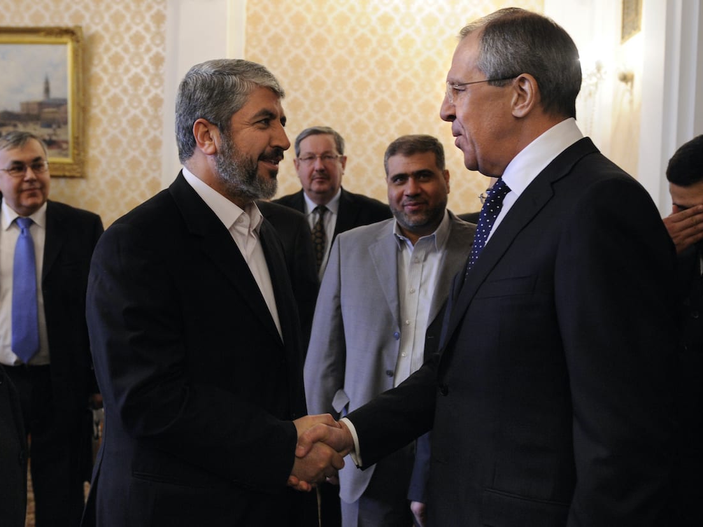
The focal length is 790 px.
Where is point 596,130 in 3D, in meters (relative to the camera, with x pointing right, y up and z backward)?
(1.95, 1.06, -6.31)

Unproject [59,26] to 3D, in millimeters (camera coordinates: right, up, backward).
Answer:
(-2627, 2135, -7185)

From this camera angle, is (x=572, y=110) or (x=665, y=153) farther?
(x=665, y=153)

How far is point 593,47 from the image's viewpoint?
623cm

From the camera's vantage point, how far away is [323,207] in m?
5.15

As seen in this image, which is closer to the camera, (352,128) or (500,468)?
(500,468)

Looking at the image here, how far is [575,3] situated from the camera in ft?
22.4

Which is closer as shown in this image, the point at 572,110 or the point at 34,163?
the point at 572,110

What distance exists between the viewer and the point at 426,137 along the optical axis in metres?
3.45

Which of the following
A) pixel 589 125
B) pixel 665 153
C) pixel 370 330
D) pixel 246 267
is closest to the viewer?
pixel 246 267

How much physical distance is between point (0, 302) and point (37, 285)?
203 mm

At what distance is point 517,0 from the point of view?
7094 millimetres

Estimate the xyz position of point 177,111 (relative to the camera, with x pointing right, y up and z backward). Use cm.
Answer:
(-49, 43, -225)

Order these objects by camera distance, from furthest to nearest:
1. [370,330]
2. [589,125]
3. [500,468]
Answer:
[589,125]
[370,330]
[500,468]

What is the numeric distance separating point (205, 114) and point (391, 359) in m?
1.27

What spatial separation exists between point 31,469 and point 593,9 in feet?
18.3

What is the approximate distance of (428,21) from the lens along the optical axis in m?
7.14

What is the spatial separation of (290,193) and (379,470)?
14.8ft

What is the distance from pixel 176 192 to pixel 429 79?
5370 millimetres

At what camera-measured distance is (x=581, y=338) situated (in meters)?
1.48

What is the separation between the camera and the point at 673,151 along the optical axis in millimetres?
3869

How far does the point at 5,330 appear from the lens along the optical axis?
4.03 meters

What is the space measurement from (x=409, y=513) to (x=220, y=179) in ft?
5.11
